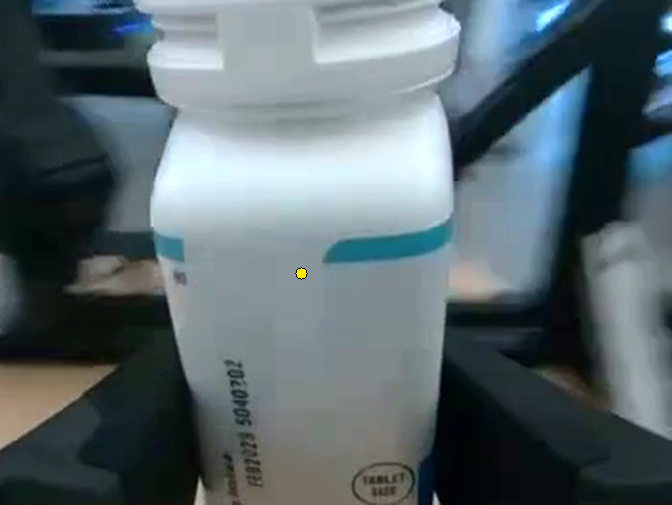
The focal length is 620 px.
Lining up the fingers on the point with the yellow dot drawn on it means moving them 0.4 cm to the left and 2.8 cm up.
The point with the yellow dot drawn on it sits 6.9 cm from the camera.
